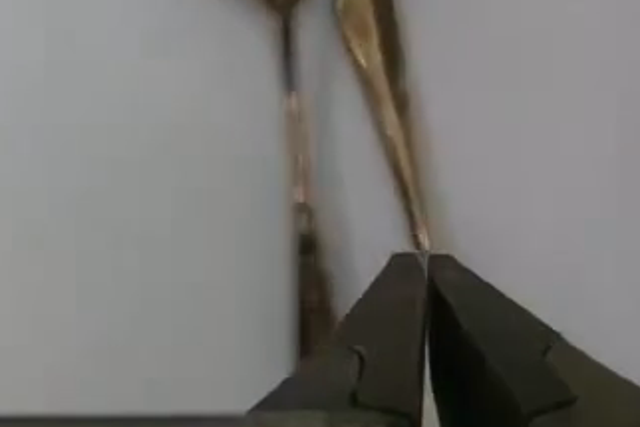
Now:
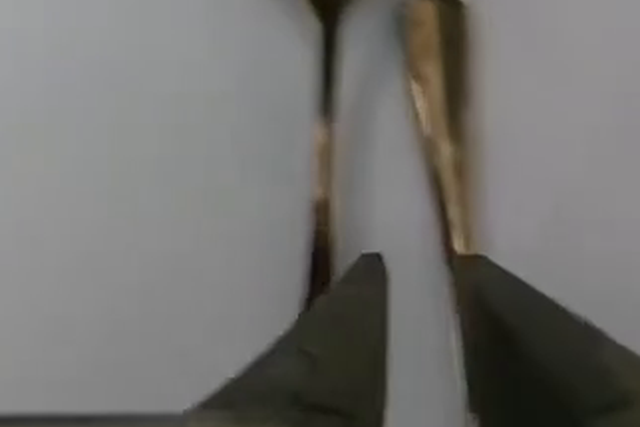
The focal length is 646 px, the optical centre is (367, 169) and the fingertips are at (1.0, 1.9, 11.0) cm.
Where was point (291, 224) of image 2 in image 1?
[272, 221]
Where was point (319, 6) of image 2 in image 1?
[274, 8]
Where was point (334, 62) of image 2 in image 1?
[293, 58]
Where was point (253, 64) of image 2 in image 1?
[220, 67]
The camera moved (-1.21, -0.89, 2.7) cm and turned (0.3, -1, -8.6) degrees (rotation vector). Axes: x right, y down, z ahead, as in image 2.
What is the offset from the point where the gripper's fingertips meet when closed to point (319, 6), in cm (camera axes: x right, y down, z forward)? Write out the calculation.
Same point in image 1: (274, 8)
Lens distortion: small
With the camera's turn undone = (274, 8) rotated by (-0.3, 1, 8.6) degrees = (310, 1)
Disparity in x = 310 - 319 = -9 px, too small to triangulate
Estimated depth ≈ 13.6 cm
Right of the camera = (x - centre x) * depth / focal length = (319 - 367) * 13.6 / 646 = -1.0 cm
Down from the camera = (y - centre y) * depth / focal length = (6 - 169) * 13.6 / 646 = -3.4 cm
From the fingertips = (right, down, depth) - fingertips = (-1.0, -3.4, 13.6) - (1.0, 1.9, 11.0) = (-2.0, -5.3, 2.6) cm
Would the fingertips close on that exact spot? no
